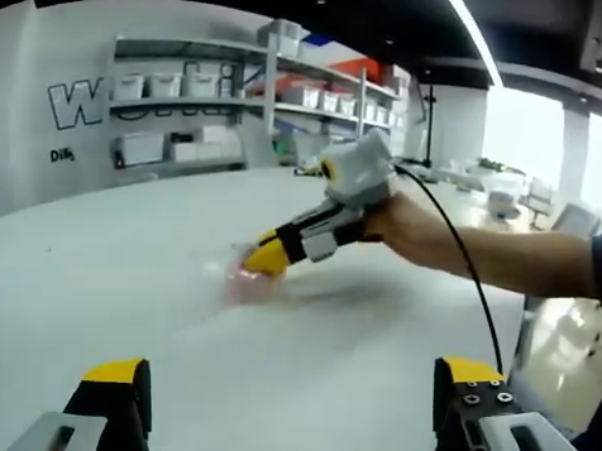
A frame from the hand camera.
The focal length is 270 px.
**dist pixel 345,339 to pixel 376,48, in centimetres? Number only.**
462

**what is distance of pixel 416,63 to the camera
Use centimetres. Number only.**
416

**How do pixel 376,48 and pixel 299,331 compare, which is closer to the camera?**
pixel 299,331

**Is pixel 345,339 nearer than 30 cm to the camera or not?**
Yes.

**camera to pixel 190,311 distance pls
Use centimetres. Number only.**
25

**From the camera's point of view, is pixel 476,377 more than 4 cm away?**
Yes.

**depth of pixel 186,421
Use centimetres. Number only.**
13

